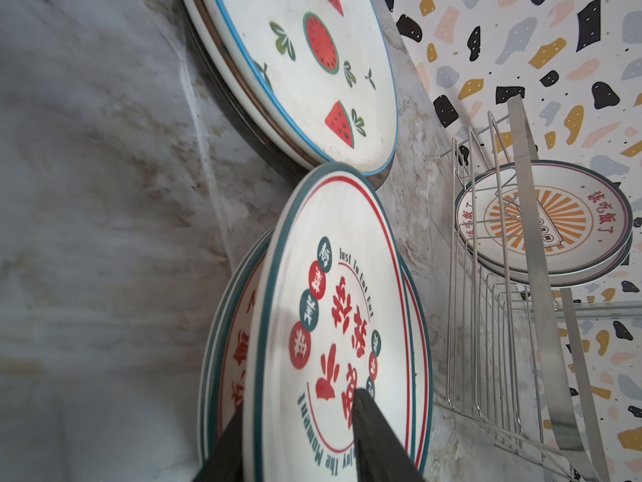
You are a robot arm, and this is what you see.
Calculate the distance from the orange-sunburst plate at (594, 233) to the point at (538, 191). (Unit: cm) 7.8 cm
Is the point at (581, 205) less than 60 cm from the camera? Yes
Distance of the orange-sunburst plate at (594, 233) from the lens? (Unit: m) 0.332 m
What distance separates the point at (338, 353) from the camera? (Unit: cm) 13.8 cm
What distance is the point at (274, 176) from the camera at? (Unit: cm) 18.2 cm
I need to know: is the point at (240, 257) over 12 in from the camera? No
